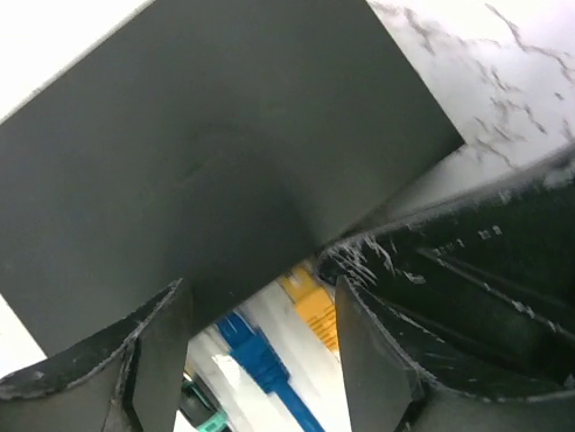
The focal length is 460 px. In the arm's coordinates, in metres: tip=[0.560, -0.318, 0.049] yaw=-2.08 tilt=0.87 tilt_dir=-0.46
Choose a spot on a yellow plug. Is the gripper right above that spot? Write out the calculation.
Yellow plug: pixel (313, 302)
Spot straight below the gripper: (262, 287)
Offset right in the picture ≈ 0.018 m
Offset up in the picture ≈ -0.007 m
Picture right, in the arm's axes = (cos(yaw), sin(yaw)) = (cos(-2.08), sin(-2.08)) = (-0.487, -0.873)
Picture up, in the arm's axes = (-sin(yaw), cos(yaw)) = (0.873, -0.487)
Move = offset right × picture right + offset up × picture up = 0.018 × (-0.487, -0.873) + (-0.007) × (0.873, -0.487) = (-0.015, -0.012) m
New position = tip + move = (0.560, -0.318) + (-0.015, -0.012) = (0.545, -0.330) m
Length of the move = √((-0.015)² + (-0.012)²) = 0.019 m
Lined up (within 0.02 m)? 0.019 < 0.02, so yes
